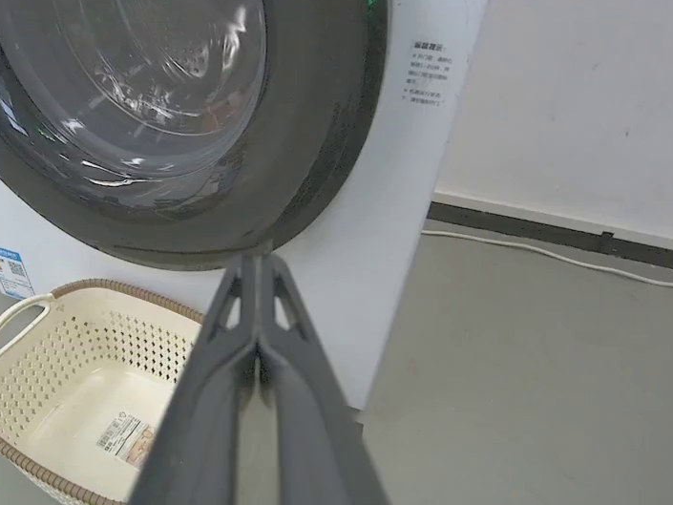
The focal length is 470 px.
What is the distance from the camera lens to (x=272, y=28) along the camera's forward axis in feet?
1.13

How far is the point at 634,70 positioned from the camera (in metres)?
0.84

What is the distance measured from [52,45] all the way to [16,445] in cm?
47.9

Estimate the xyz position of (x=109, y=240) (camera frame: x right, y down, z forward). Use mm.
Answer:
(-256, -14, 495)

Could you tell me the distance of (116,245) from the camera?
0.50m

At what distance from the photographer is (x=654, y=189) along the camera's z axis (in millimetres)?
947

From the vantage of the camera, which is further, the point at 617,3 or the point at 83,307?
the point at 617,3

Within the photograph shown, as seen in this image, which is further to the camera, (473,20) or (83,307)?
(83,307)

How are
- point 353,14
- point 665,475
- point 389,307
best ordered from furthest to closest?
point 665,475 > point 389,307 > point 353,14

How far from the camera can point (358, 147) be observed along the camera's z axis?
362 millimetres

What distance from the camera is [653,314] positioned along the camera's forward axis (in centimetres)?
92.6

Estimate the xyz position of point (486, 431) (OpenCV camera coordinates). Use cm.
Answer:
(20.0, 24.4, 68.8)

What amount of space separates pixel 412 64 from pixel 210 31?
18.4 centimetres

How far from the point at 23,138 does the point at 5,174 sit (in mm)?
57

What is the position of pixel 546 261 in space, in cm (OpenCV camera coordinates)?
(40.6, 1.6, 101.2)

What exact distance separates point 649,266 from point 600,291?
145 millimetres

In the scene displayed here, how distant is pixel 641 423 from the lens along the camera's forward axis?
738 mm

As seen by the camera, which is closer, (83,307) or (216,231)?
(216,231)

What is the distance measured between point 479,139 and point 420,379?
18.78 inches

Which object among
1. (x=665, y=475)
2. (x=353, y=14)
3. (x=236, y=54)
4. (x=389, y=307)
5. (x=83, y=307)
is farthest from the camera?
(x=665, y=475)

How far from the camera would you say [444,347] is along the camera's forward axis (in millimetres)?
796

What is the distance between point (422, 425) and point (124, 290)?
0.45 m

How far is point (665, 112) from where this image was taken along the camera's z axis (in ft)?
2.84
